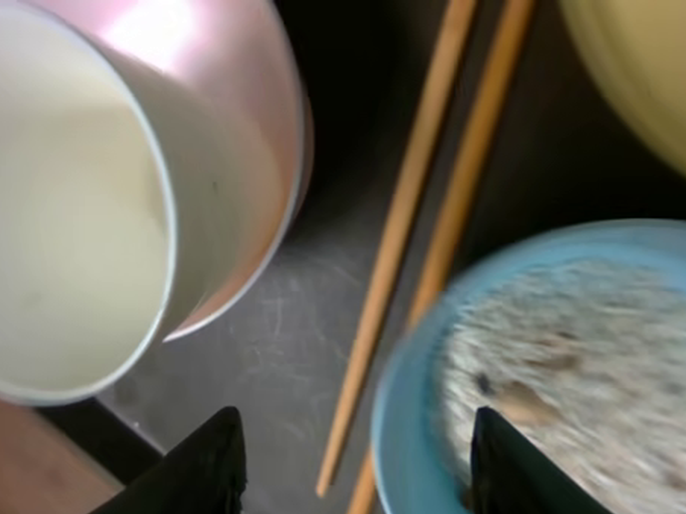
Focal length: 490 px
If I want the jaws centered on the wooden chopstick at pixel (469,158) vertically in the wrist view, how far up or down do I go?
(1) down by 0.04 meters (2) up by 0.04 meters
Answer: (2)
Is the wooden chopstick at pixel (469,158) left or right of the robot hand?
(1) left (2) right
Answer: (2)
Tell me whether the jaws would still fall short of the wooden chopstick at pixel (469,158) once pushed 0.038 meters along their axis.
(1) No (2) Yes
Answer: (2)
